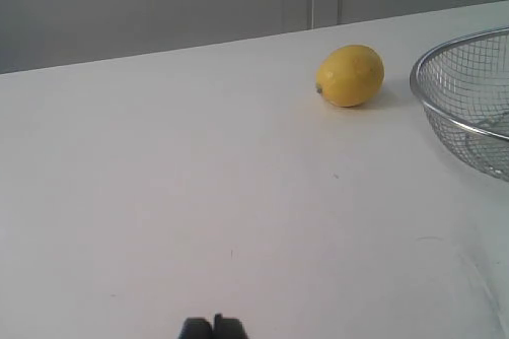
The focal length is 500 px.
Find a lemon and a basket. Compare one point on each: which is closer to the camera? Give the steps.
Lemon: pixel (351, 76), depth ≈ 46.3 cm
Basket: pixel (481, 133), depth ≈ 32.5 cm
Depths: 32.5 < 46.3
Closer to the camera: basket
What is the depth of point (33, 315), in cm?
33.2
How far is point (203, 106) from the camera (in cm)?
53.8
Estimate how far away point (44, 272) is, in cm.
36.4
